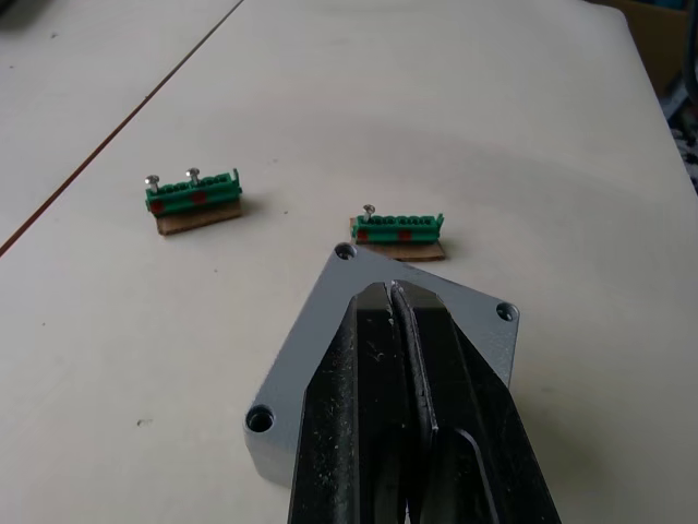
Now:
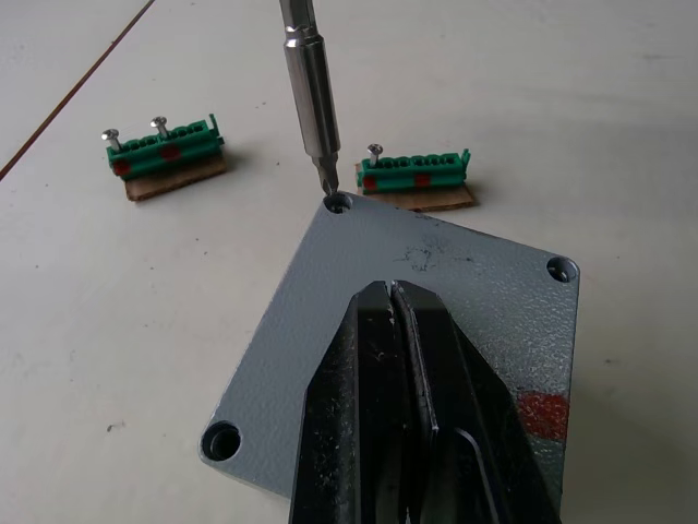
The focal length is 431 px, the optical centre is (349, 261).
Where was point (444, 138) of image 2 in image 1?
[423, 202]
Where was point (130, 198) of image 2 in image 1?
[160, 232]
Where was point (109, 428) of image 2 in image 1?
[138, 422]
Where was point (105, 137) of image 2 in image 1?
[147, 181]
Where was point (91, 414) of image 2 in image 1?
[123, 410]
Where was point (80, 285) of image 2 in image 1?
[115, 303]
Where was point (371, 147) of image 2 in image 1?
[366, 207]
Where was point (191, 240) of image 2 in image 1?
[211, 271]
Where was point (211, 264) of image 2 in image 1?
[227, 293]
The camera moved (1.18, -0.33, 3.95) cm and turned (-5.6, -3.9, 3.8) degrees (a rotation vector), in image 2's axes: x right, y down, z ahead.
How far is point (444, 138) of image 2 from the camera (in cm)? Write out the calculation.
In image 1: (423, 202)
Lens distortion: small
With the camera's turn undone = (423, 202) rotated by (5.6, 3.9, -3.8) degrees = (450, 151)
Parallax in y = 151 - 138 = 13 px
Pixels from centre = 151 - 261 = -110 px
Depth = (focal length * move down - pixels from centre * move ahead) / parallax = (431 * (-0.33) - (-110) * 3.95) / 13 = (-142.23 - (-434.5)) / 13 = 292.27 / 13 = 22.5 cm
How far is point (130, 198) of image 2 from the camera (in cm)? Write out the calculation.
In image 1: (160, 232)
Lens distortion: small
With the camera's turn undone = (160, 232) rotated by (5.6, 3.9, -3.8) degrees = (190, 202)
Parallax in x = 190 - 130 = 60 px
Pixels from centre = 190 - 349 = -159 px
Depth = (focal length * move right - pixels from centre * move ahead) / parallax = (431 * 1.18 - (-159) * 3.95) / 60 = (508.58 - (-628.05)) / 60 = 1136.63 / 60 = 18.9 cm
